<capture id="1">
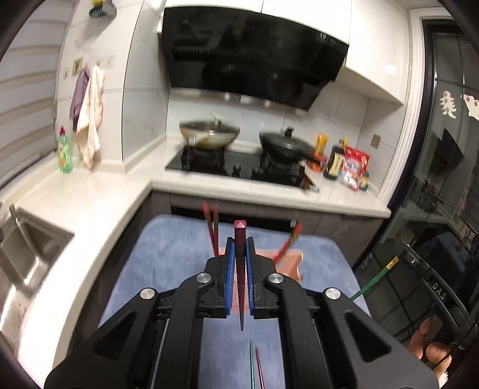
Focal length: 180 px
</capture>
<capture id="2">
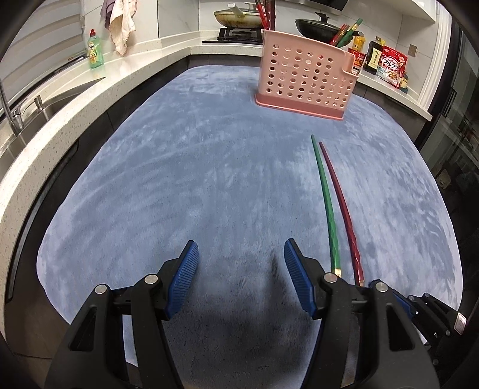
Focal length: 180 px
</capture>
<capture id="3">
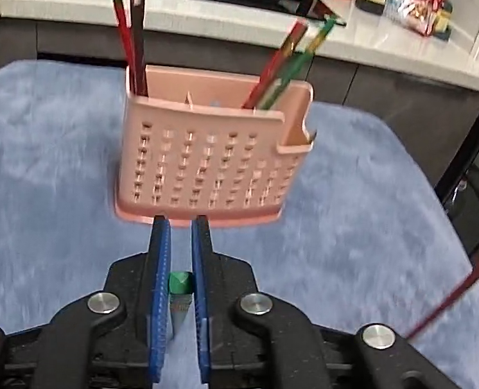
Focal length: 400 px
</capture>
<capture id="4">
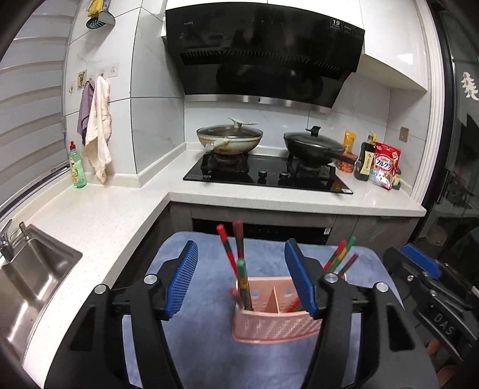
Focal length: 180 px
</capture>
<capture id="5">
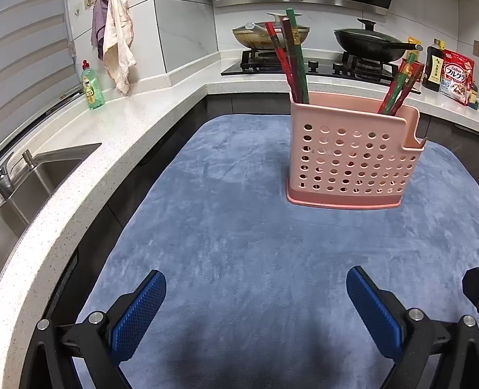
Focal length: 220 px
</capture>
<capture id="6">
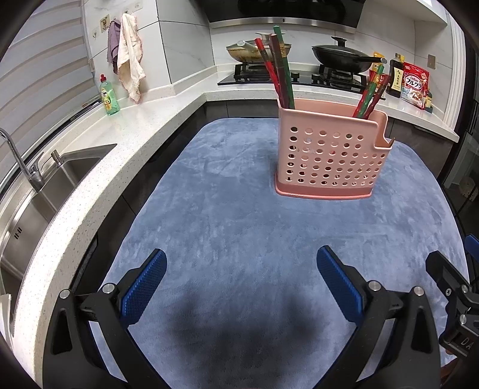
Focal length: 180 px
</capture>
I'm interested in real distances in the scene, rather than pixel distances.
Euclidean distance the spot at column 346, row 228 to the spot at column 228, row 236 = 17.8 cm
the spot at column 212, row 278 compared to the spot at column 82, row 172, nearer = The spot at column 212, row 278
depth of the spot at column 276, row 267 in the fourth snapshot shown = 45.2 cm
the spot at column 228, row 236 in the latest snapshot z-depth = 25.4 cm
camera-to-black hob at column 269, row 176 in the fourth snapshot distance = 82.5 cm
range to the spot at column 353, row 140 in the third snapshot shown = 62.8 cm
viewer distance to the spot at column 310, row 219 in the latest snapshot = 26.2 cm
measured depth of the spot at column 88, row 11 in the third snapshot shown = 65.0 cm
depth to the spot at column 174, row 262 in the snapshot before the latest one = 25.6 cm
